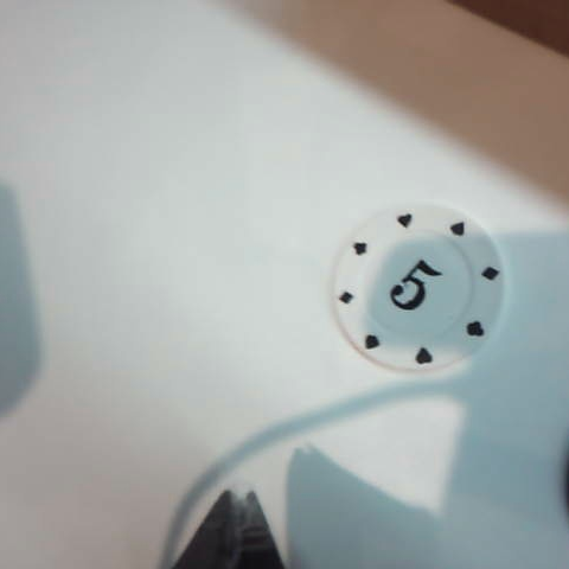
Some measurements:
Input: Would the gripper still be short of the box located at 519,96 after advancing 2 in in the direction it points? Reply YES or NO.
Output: YES
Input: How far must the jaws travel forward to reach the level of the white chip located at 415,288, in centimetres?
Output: The white chip located at 415,288 is 4 cm ahead.
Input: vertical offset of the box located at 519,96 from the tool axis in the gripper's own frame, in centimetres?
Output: It's 5 cm up in the gripper's frame.
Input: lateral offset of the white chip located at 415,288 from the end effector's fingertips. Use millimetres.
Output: Something like 37 mm to the right.
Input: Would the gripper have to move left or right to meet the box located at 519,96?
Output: My answer: right.
